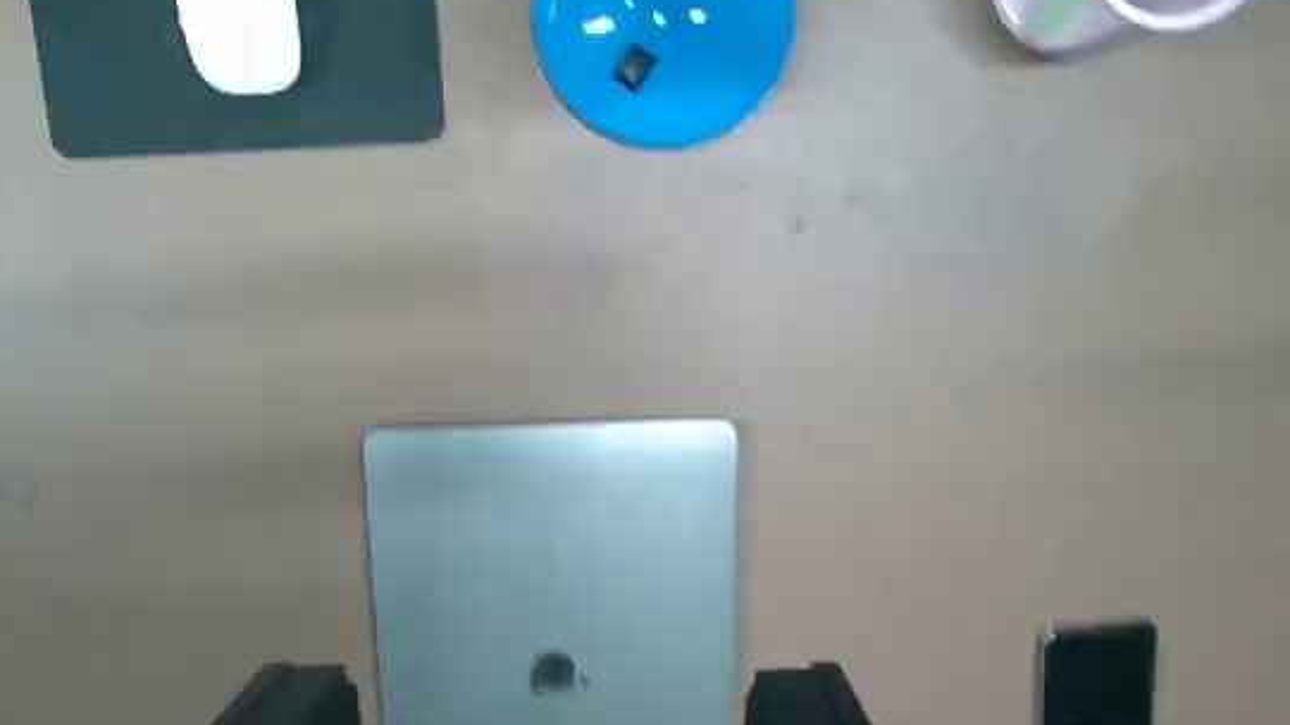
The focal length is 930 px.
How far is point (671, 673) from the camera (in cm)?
56.0
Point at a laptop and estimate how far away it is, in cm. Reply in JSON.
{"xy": [554, 564], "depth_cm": 54.1}
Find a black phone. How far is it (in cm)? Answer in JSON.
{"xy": [1095, 671], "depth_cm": 58.2}
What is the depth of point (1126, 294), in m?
0.533
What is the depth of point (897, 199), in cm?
51.4
